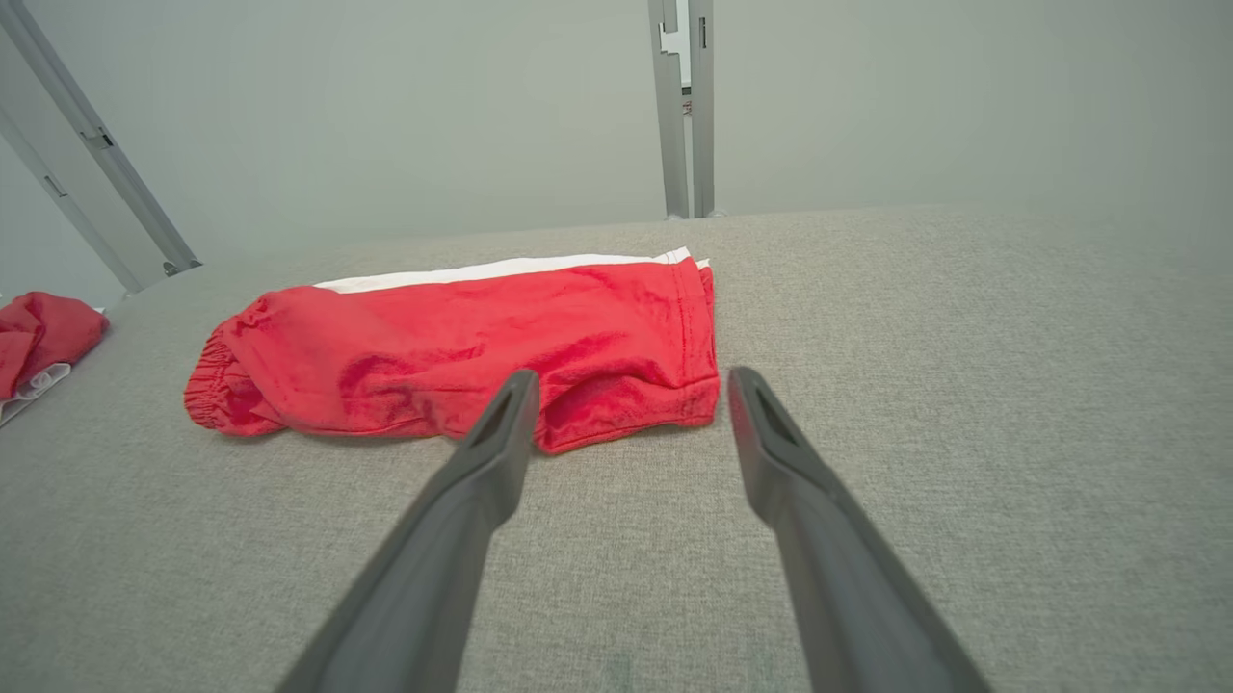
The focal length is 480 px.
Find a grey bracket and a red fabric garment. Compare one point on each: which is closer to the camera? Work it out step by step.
Grey bracket: pixel (678, 200), depth: about 76.4 cm
Red fabric garment: pixel (382, 362), depth: about 25.3 cm
Depths: 25.3 < 76.4
Closer to the camera: red fabric garment
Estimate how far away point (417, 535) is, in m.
0.069
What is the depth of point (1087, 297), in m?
0.281
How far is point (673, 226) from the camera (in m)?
0.449
